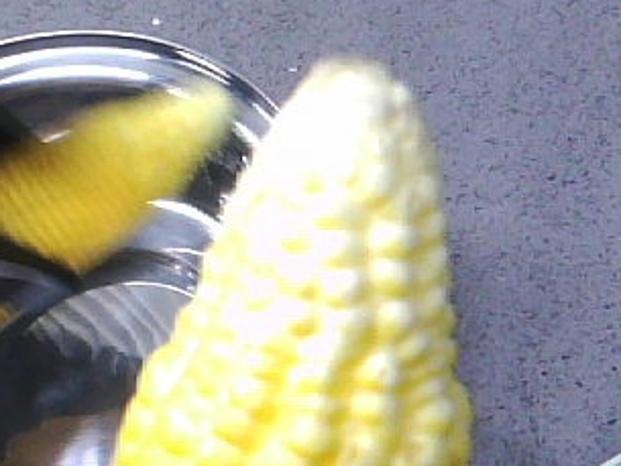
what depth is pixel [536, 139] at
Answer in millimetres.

525 millimetres from the camera.

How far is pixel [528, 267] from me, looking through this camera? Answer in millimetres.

Around 485 millimetres.

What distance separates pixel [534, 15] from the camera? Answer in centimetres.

Close to 57.0 centimetres.

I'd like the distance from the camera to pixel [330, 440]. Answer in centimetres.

About 9.5 centimetres from the camera.

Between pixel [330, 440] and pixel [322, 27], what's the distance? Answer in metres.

roughly 0.511 metres

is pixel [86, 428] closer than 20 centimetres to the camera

Nope

